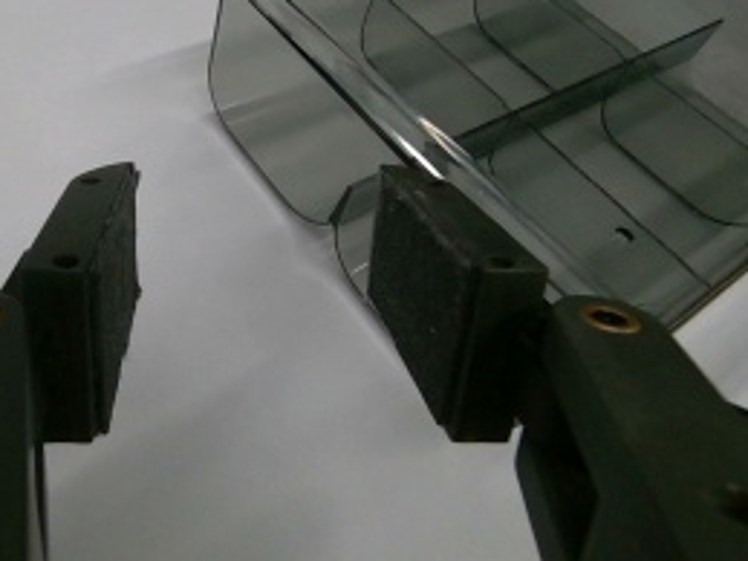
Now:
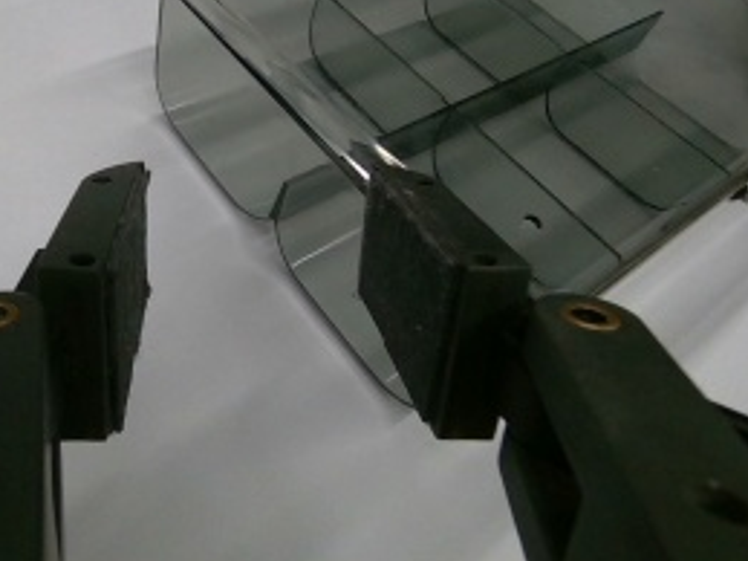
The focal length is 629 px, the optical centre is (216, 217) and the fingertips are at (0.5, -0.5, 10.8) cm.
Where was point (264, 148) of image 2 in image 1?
[321, 150]
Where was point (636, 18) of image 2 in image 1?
[695, 27]
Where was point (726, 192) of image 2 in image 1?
out of view
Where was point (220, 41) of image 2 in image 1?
[285, 38]
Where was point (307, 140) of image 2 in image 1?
[377, 140]
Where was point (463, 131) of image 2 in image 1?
[525, 136]
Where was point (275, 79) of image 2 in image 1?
[342, 77]
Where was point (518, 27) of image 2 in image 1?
[572, 32]
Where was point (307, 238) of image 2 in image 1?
[365, 243]
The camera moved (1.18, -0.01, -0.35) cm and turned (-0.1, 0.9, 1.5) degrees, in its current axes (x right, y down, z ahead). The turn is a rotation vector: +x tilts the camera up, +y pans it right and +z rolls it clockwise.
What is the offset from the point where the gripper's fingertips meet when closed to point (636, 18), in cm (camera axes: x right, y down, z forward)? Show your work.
Match in image 1: (695, 27)
Lens distortion: small
Corrected for the turn = (695, 27) rotated by (0.1, -0.9, -1.5) degrees = (675, 16)
Disparity in x = 675 - 636 = 39 px
Pixels from centre = 675 - 216 = 459 px
Depth = (focal length * move right - pixels from centre * move ahead) / disparity = (629 * 1.18 - 459 * (-0.35)) / 39 = (742.22 - (-160.65)) / 39 = 902.87 / 39 = 23.2 cm
Right of the camera ~ 15.7 cm
Down from the camera ~ -7.4 cm
From the fingertips = (right, down, depth) - fingertips = (15.7, -7.4, 23.2) - (0.5, -0.5, 10.8) = (15.2, -6.9, 12.4) cm
Between the fingers? no
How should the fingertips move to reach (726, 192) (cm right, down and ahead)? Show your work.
Match in image 1: out of view, so can't triangulate
Depth by eye ~ 14.1 cm
Right of the camera ~ 11.6 cm
Down from the camera ~ -0.6 cm
From the fingertips = (right, down, depth) - fingertips = (11.6, -0.6, 14.1) - (0.5, -0.5, 10.8) = (11.1, -0.1, 3.3) cm
Between the fingers? no
